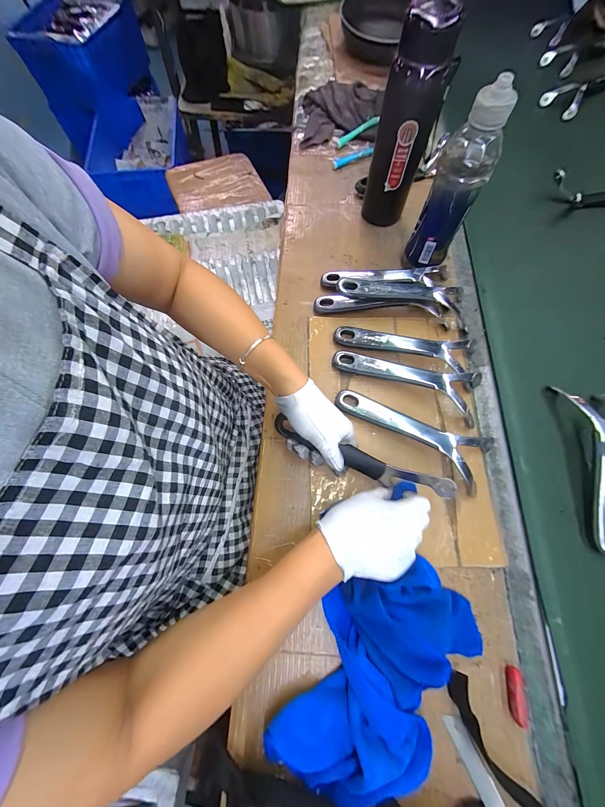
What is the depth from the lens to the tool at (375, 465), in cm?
34.2
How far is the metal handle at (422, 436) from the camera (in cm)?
37.4
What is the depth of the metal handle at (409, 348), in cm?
41.6
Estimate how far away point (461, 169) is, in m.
0.36
